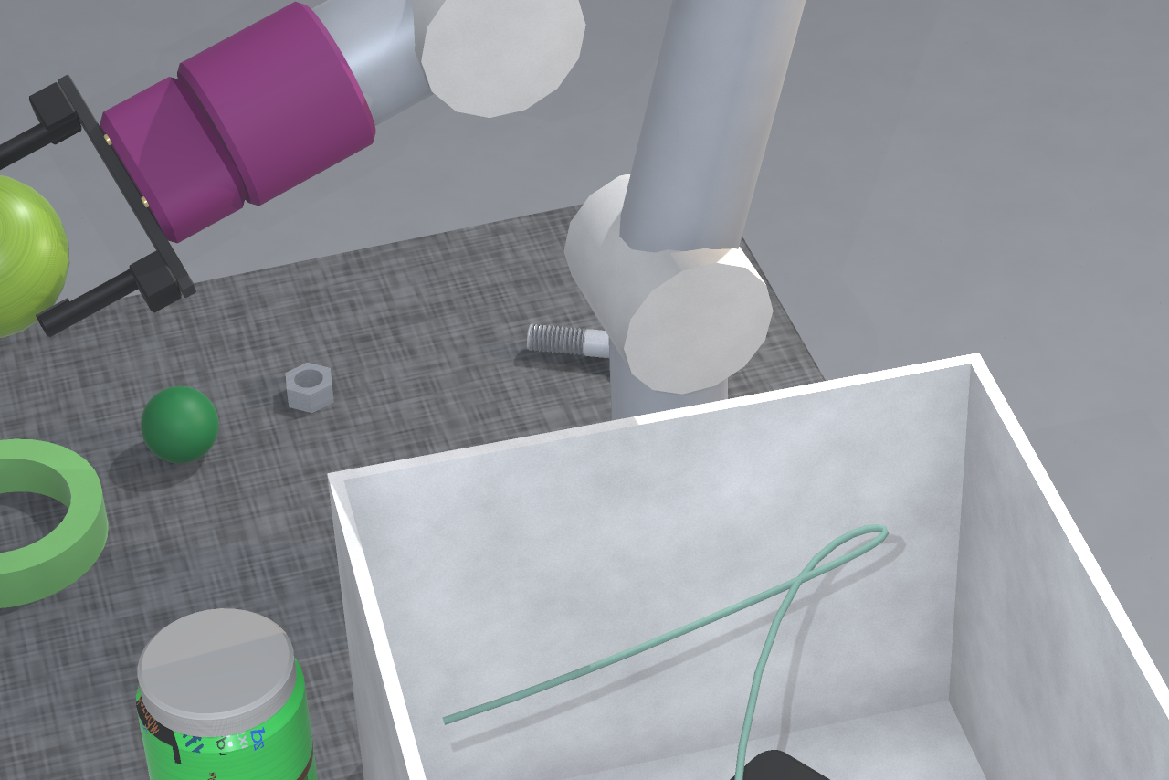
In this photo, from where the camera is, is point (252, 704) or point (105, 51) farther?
point (105, 51)

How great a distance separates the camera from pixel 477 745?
4.556 ft

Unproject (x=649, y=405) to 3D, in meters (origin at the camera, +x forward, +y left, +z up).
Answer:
(1.430, -0.032, -0.007)

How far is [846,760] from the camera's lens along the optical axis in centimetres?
142.1

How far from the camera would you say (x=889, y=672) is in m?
1.427

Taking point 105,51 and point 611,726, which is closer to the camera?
point 611,726

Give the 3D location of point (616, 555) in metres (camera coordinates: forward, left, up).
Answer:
(1.332, -0.014, -0.076)

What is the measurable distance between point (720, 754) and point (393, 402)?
1.085 ft

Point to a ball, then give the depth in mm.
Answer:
(179, 425), 1584 mm

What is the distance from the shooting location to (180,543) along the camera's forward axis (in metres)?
1.563

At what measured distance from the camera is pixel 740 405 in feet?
4.246

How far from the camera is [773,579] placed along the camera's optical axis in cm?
136.7

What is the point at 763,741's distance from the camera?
1.433m

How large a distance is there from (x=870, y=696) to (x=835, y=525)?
0.398 feet

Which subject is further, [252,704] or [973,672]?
[973,672]

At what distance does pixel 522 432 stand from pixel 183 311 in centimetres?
23.5

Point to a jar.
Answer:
(224, 700)

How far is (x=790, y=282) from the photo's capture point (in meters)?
2.772

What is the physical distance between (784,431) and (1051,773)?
19.4cm
